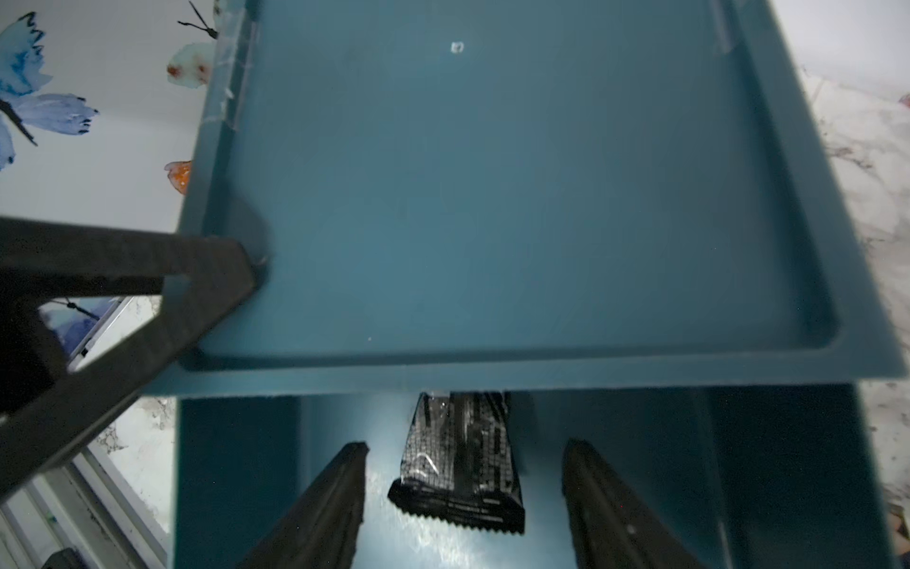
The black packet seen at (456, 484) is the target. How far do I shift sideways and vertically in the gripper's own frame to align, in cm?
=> 0.1 cm left, 2.9 cm down.
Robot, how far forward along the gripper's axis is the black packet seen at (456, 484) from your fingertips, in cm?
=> 1.3 cm.
